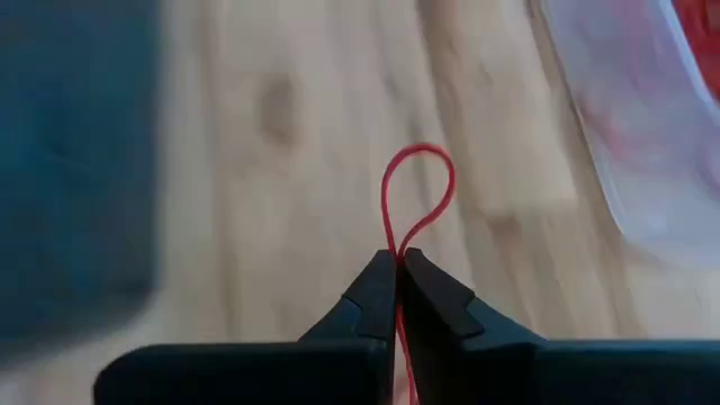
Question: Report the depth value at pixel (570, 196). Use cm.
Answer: 13.4 cm

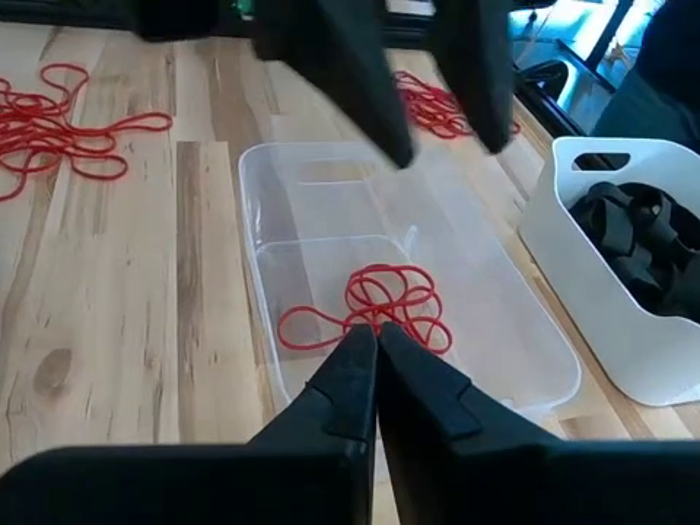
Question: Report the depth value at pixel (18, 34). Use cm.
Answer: 48.5 cm

